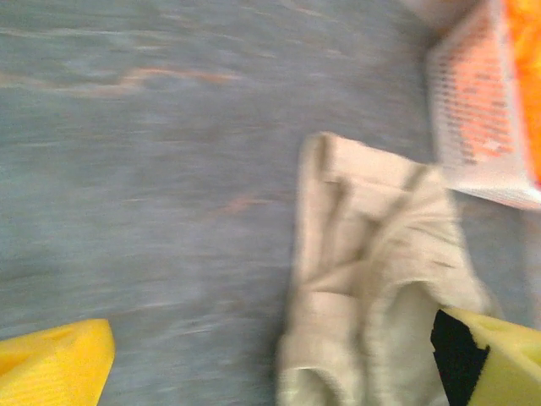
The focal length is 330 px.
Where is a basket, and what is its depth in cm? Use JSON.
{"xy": [474, 96], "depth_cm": 38.3}
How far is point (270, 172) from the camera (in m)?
0.276
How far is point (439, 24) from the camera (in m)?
0.521
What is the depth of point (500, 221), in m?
0.523
